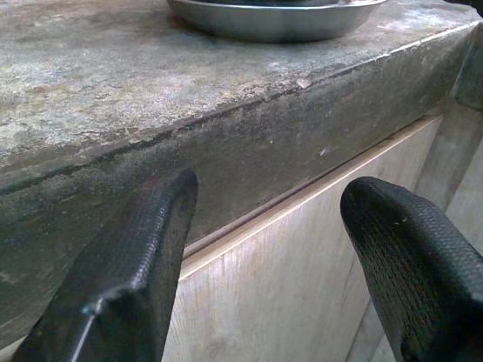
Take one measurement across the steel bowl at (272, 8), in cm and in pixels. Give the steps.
Real size ~ 14.1 cm
Edges: (170, 7), (372, 10)
Size in the image = sqrt((372 - 170)**2 + (10 - 7)**2) = 202 px
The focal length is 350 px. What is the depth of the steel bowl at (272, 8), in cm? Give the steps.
Distance from the camera = focal length * real size / size in the image = 350 * 14.1 / 202 = 24.4 cm
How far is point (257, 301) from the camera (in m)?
0.279
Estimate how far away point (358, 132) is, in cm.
25.8
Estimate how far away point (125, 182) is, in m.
0.144
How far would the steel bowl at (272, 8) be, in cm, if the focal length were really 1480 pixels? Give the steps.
Distance from the camera = focal length * real size / size in the image = 1480 * 14.1 / 202 = 103.3 cm
